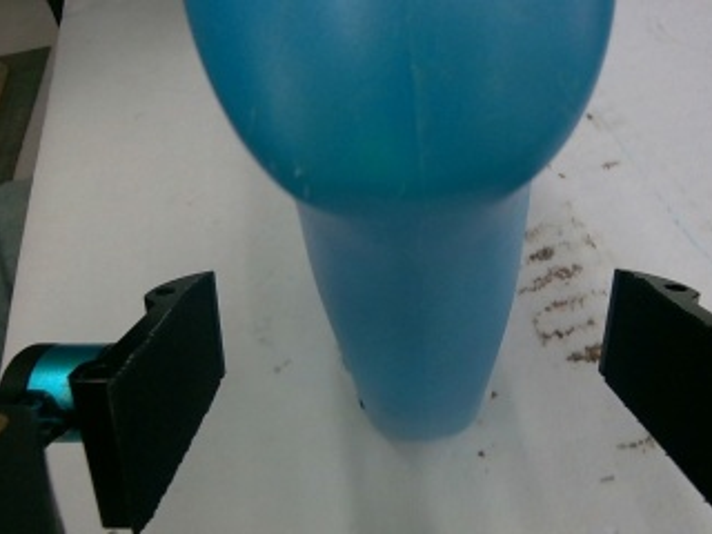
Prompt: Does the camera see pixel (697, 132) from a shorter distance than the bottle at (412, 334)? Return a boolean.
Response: false

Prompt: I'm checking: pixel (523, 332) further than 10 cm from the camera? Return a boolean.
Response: true

